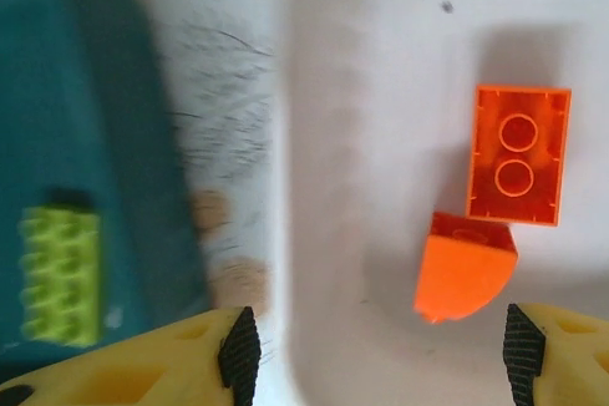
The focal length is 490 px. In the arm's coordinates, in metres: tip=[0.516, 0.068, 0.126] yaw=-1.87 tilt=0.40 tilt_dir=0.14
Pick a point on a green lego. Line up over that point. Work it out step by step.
Green lego: pixel (61, 260)
Where the gripper would land: (424, 209)
Offset right in the image ≈ -0.163 m
Offset up in the image ≈ -0.024 m
Image right, in the arm's axes = (cos(yaw), sin(yaw)) = (cos(-1.87), sin(-1.87)) = (-0.295, -0.956)
Image up, in the arm's axes = (-sin(yaw), cos(yaw)) = (0.956, -0.295)
Move = offset right * image right + offset up * image up = -0.163 * (-0.295, -0.956) + (-0.024) * (0.956, -0.295) = (0.025, 0.163) m
New position = tip + move = (0.516, 0.068) + (0.025, 0.163) = (0.541, 0.231) m
Distance to move = sqrt(0.025^2 + 0.163^2) = 0.165 m
Lined up before moving (within 0.02 m)? 0.165 >= 0.02, so no
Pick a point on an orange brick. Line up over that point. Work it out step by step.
Orange brick: pixel (519, 121)
Where the gripper would land: (424, 209)
Offset right in the image ≈ 0.035 m
Offset up in the image ≈ 0.036 m
Image right, in the arm's axes = (cos(yaw), sin(yaw)) = (cos(-1.87), sin(-1.87)) = (-0.295, -0.956)
Image up, in the arm's axes = (-sin(yaw), cos(yaw)) = (0.956, -0.295)
Move = offset right * image right + offset up * image up = 0.035 * (-0.295, -0.956) + 0.036 * (0.956, -0.295) = (0.024, -0.044) m
New position = tip + move = (0.516, 0.068) + (0.024, -0.044) = (0.540, 0.024) m
Distance to move = sqrt(0.024^2 + (-0.044)^2) = 0.050 m
Lined up before moving (within 0.02 m)? 0.050 >= 0.02, so no
